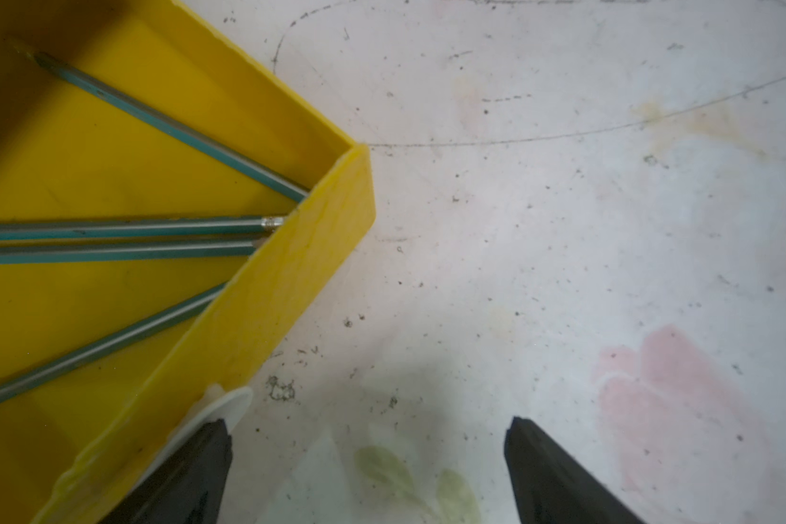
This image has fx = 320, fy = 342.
Measured against the claw, the yellow lowest drawer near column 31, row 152 lies left.
To be level with the yellow lowest drawer, the gripper must still advance 100 mm.
